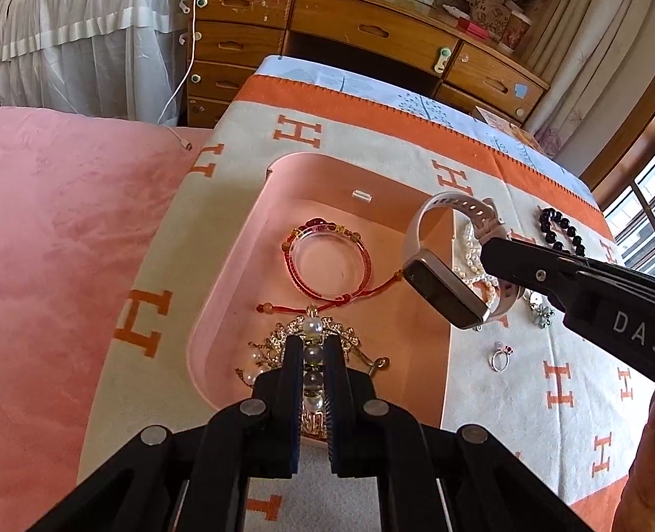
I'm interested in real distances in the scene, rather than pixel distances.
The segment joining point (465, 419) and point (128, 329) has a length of 0.23 m.
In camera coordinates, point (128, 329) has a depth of 0.16 m.
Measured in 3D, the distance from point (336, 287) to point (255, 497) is 0.14 m.
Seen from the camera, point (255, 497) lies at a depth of 0.14 m.
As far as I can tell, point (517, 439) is 0.19 m from the camera.
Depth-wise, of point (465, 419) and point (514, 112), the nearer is point (465, 419).
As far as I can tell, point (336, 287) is 0.21 m from the camera.
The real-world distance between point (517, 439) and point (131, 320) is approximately 0.29 m.
